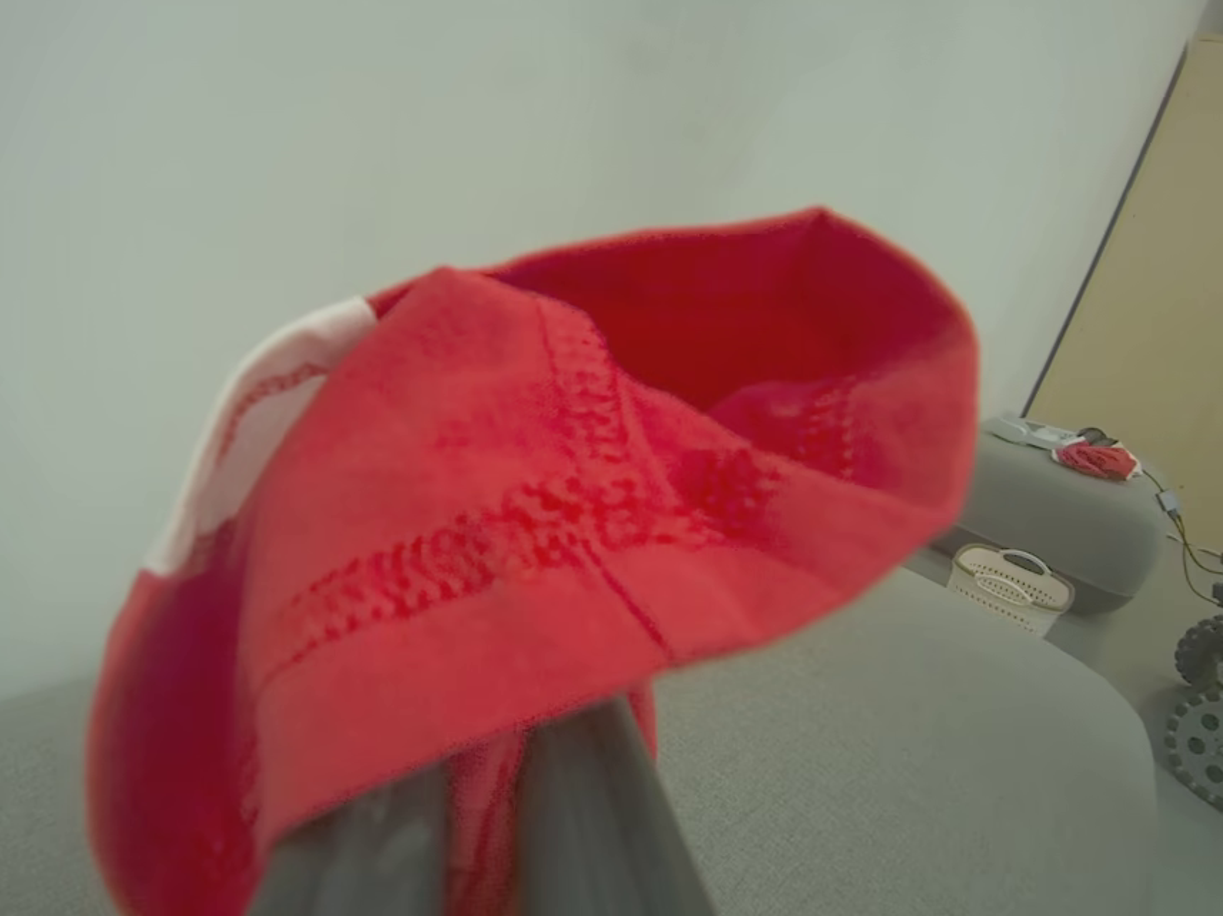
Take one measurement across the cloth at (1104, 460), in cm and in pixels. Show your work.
True size ≈ 19.4 cm
Edge pixels: (1052, 453), (1140, 466)
Size in pixels = √((1140 - 1052)² + (466 - 453)²) = 89 px
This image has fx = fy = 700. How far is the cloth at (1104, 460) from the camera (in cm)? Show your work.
Distance from the camera = focal length × true size / size in pixels = 700 × 19.4 / 89 = 152.6 cm
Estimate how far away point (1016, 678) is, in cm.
60.6
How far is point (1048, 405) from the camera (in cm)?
203.9
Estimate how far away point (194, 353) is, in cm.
39.2
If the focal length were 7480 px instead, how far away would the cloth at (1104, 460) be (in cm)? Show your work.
Distance from the camera = focal length × true size / size in pixels = 7480 × 19.4 / 89 = 1630.5 cm
